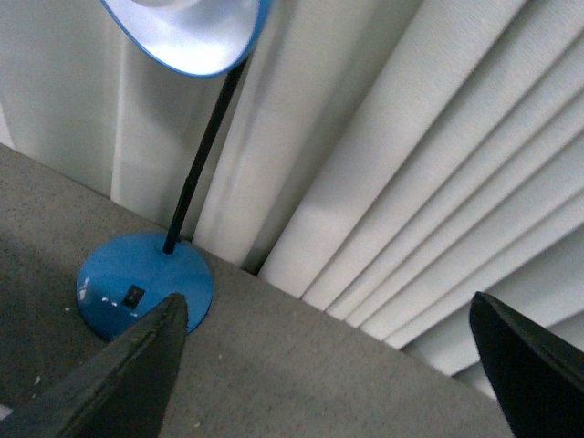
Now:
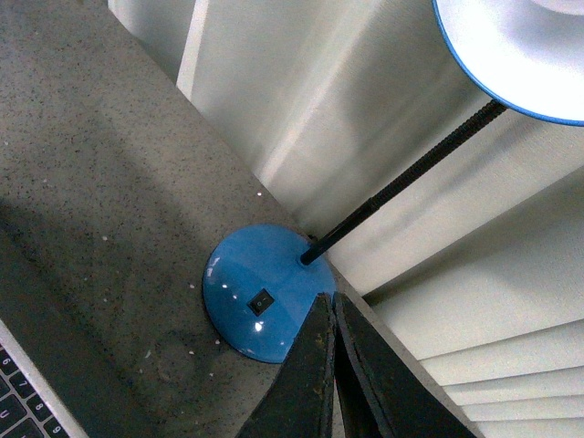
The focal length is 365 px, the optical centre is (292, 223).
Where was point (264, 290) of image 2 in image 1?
[132, 285]
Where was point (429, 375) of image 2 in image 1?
[310, 306]
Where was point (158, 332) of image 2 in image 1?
[42, 358]
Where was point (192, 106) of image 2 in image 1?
[18, 153]
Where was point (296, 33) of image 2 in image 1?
[88, 60]
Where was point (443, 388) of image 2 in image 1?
[326, 311]
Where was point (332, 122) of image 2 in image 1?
[144, 127]
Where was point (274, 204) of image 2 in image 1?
[130, 216]
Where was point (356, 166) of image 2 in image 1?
[186, 158]
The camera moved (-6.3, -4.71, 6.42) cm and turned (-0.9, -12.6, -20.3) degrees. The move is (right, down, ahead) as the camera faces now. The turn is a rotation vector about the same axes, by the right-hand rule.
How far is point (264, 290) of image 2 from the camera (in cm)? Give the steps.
Same point in image 1: (132, 285)
Lens distortion: small
With the camera's turn undone = (132, 285) rotated by (0.9, 12.6, 20.3) degrees = (210, 233)
Shift in y = 233 − 290 = -57 px
Pixels from centre = 233 − 223 = 10 px
Depth = (focal length × move down − pixels from centre × move ahead) ÷ shift = (365 × (-4.71) − 10 × 6.42) ÷ (-57) = (-1719.15 − 64.2) ÷ (-57) = -1783.35 ÷ (-57) = 31.3 cm
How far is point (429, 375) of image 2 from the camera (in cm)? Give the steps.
Same point in image 1: (310, 306)
Lens distortion: small
With the camera's turn undone = (310, 306) rotated by (0.9, 12.6, 20.3) degrees = (361, 318)
Shift in x = 361 − 429 = -68 px
Pixels from centre = 361 − 292 = 69 px
Depth = (focal length × move right − pixels from centre × move ahead) ÷ shift = (365 × (-6.3) − 69 × 6.42) ÷ (-68) = (-2299.5 − 442.98) ÷ (-68) = -2742.48 ÷ (-68) = 40.3 cm
